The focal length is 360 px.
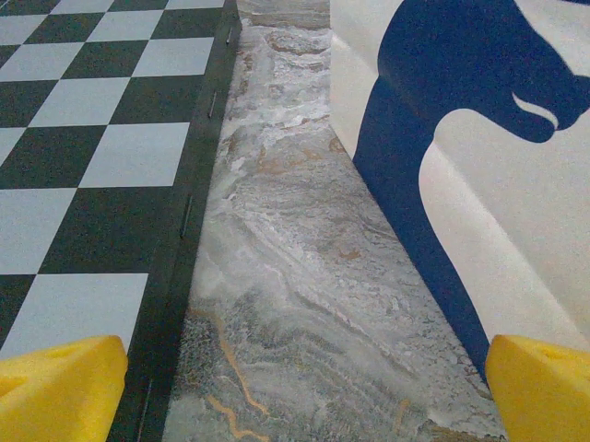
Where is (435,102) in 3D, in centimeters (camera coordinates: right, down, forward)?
(4.5, -3.9, 11.9)

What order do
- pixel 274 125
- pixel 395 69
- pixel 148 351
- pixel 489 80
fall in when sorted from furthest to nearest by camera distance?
pixel 274 125 → pixel 395 69 → pixel 148 351 → pixel 489 80

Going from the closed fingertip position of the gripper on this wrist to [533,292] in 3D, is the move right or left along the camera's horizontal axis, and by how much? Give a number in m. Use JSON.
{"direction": "right", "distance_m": 0.064}

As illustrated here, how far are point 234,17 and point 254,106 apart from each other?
86 millimetres

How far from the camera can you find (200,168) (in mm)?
177

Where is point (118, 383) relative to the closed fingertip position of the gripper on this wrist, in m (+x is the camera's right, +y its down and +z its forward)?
(-0.047, 0.006, -0.002)

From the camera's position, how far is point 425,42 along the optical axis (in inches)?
4.52

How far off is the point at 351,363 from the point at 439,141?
90 mm

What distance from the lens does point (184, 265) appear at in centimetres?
15.2

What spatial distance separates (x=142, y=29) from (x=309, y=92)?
0.373 feet

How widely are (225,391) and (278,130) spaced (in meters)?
0.152

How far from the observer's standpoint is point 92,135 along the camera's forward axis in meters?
0.168

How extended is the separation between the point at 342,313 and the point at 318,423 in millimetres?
43

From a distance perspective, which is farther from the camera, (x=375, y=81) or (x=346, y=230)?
(x=346, y=230)

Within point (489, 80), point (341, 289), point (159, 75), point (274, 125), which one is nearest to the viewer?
point (489, 80)

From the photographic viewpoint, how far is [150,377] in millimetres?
118

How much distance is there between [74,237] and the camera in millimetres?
134

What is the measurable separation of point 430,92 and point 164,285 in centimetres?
11.3

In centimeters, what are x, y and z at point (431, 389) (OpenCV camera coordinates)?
(5.0, 6.3, 13.6)

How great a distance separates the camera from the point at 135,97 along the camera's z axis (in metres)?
0.185

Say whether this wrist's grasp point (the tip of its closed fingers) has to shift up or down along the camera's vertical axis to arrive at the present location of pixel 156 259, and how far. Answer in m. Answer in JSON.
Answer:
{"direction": "up", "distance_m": 0.022}

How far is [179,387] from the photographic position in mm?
140

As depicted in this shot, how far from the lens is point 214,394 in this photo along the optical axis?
0.451 ft

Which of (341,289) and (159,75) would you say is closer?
(341,289)

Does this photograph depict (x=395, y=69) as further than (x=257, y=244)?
No

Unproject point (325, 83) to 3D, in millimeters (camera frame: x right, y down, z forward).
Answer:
(19, -98, 255)

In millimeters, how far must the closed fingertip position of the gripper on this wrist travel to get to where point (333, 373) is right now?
55
